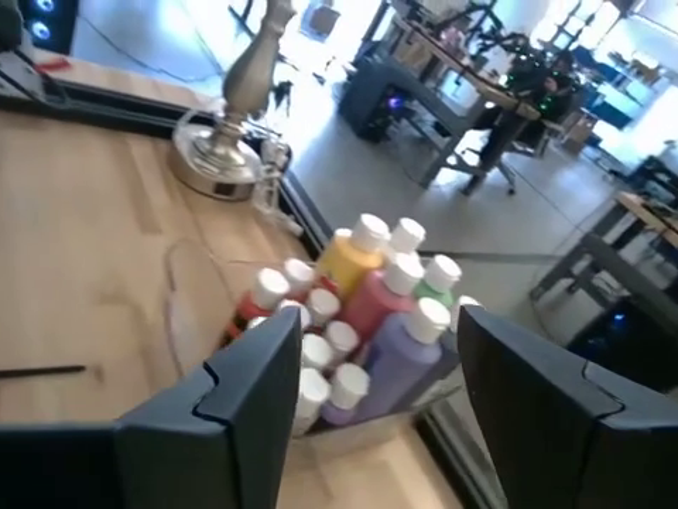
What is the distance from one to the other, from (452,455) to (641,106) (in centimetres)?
530.7

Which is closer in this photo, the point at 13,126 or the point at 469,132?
the point at 13,126

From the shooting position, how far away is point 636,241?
284.7 cm

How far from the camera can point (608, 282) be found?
2.770 m

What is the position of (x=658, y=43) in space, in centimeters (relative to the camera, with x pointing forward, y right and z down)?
(440.5, 314.8, -207.7)

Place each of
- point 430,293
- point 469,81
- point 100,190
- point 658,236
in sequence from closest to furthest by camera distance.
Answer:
point 430,293 < point 100,190 < point 658,236 < point 469,81

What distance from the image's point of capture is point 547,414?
2.75 inches

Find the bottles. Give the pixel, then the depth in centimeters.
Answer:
(370, 303), 37.6 centimeters

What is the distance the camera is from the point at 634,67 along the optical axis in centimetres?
452.8

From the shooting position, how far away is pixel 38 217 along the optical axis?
44.4 centimetres

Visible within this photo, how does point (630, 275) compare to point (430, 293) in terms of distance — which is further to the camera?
point (630, 275)

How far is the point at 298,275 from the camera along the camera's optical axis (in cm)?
39.8

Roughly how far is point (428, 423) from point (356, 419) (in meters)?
0.138

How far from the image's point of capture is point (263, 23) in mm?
538

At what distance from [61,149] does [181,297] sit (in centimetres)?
24.5

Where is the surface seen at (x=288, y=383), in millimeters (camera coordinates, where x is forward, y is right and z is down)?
(92, -10, 26)

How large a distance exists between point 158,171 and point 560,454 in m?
0.599

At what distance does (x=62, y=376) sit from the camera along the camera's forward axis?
1.126ft
